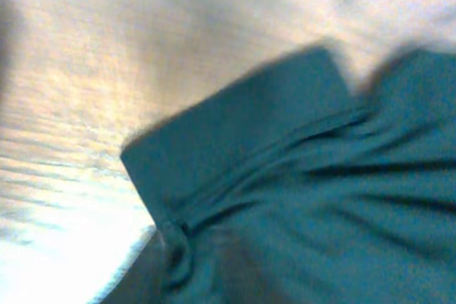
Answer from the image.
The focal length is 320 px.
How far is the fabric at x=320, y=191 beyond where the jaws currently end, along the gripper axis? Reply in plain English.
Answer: Only counting the approach direction, the fabric at x=320, y=191 is forward of the fingertip plane by 15.7 cm.
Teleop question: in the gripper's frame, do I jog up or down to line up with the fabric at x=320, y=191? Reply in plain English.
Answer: In the gripper's own frame, the vertical direction toward the fabric at x=320, y=191 is down.
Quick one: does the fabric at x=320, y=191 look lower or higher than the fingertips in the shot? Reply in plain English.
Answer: In the shot, the fabric at x=320, y=191 appears higher than the fingertips.
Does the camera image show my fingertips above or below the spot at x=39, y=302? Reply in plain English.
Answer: In the camera image, the fingertips are above the spot at x=39, y=302.
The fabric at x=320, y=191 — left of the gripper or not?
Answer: No.
